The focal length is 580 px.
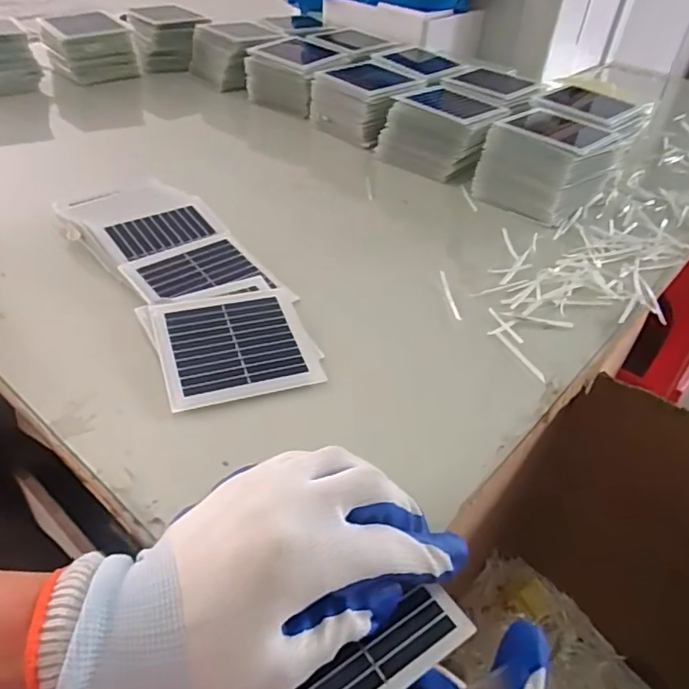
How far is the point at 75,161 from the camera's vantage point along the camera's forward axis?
803mm

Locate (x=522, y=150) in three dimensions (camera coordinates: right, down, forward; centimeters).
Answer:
(17.3, -18.9, 56.1)

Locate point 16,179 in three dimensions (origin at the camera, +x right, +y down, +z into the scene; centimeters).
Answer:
(-44.4, -22.4, 78.0)

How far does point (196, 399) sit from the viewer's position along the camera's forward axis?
0.34 m

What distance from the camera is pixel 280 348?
1.245 ft

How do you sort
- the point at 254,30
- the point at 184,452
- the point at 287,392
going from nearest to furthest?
the point at 184,452
the point at 287,392
the point at 254,30

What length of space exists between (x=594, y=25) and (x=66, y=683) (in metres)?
1.15

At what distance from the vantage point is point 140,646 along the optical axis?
0.664 feet

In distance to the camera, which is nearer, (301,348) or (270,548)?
(270,548)

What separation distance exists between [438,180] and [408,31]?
13.42 inches

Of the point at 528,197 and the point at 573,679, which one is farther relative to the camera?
the point at 573,679

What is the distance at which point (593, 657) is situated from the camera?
0.95 meters

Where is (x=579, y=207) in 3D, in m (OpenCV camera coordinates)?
(0.239, -0.139, 0.584)

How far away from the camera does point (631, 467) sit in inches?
35.43

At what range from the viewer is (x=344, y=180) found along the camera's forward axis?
27.86 inches

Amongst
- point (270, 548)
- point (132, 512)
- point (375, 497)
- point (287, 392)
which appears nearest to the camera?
point (270, 548)

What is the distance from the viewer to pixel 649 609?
938mm

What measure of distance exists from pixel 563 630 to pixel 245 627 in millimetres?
930

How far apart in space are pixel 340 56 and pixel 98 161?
0.37 meters

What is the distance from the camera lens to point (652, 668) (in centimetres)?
94.8

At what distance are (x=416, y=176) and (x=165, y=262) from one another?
313mm

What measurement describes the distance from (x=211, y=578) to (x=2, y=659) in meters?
0.08

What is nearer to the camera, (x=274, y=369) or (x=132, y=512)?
(x=132, y=512)
